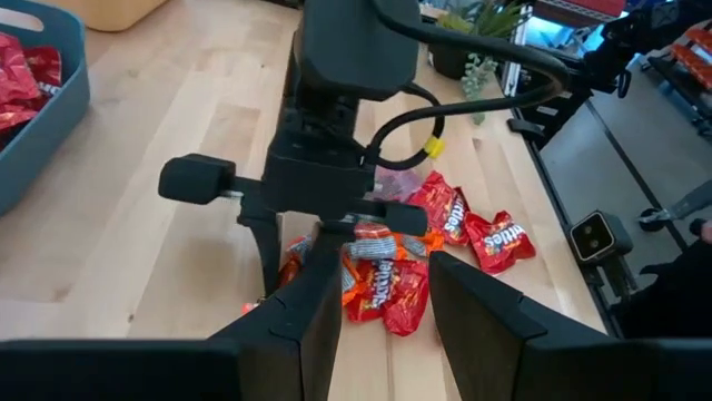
what's the side-to-side gap from the fingers to the red candy packet @ (503, 245)

right by 136 millimeters

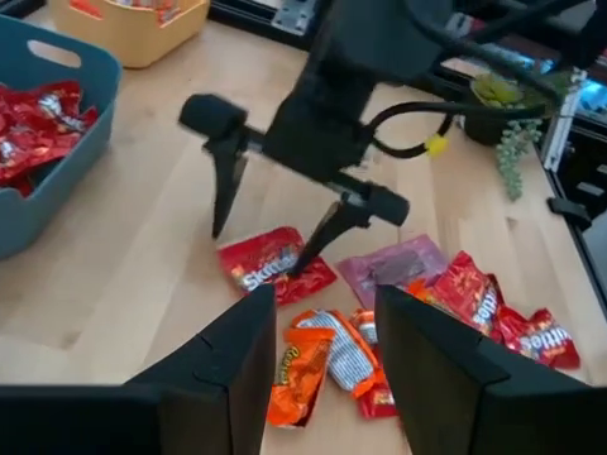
what's the side-to-side gap from the fingers to the pinkish-mauve packet @ (409, 260)

right by 99 millimeters

